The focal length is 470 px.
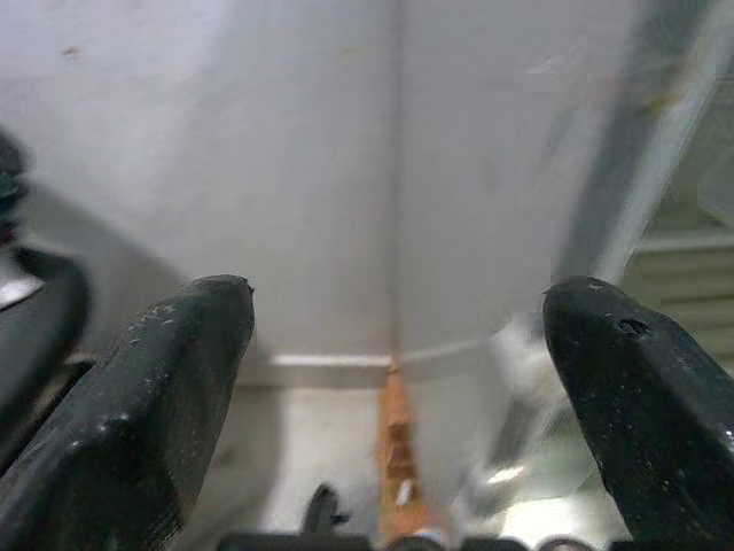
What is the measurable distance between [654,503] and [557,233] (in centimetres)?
13.1

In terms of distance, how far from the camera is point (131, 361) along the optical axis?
63 mm

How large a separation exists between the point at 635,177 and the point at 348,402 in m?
0.841

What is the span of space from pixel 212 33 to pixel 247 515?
0.739 m

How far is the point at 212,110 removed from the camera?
61.2 cm

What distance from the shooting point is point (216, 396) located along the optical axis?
8.1 centimetres

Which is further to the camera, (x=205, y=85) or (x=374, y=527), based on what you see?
(x=374, y=527)

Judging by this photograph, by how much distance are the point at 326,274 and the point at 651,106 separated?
2.219 ft

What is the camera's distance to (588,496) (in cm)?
55.4

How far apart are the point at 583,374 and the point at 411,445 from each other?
684 mm

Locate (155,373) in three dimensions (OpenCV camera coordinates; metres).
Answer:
(-0.028, 0.013, 0.062)

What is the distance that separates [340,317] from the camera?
84.3 centimetres

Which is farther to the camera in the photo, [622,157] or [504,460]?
[504,460]

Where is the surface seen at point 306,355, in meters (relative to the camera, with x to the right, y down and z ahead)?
(-0.118, 0.153, 0.898)

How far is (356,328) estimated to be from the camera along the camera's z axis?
0.860m

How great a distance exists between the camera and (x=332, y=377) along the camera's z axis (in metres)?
0.921

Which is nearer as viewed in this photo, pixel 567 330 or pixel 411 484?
pixel 567 330

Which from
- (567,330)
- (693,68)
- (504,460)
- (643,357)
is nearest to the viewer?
(643,357)

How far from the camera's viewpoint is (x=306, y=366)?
90.4cm

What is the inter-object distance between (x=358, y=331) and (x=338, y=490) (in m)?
0.280

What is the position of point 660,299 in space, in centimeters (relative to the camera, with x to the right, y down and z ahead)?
(29.6, 2.4, 47.3)

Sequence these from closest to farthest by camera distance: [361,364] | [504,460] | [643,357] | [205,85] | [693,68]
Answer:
[643,357] → [693,68] → [504,460] → [205,85] → [361,364]

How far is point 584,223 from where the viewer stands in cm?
17.2
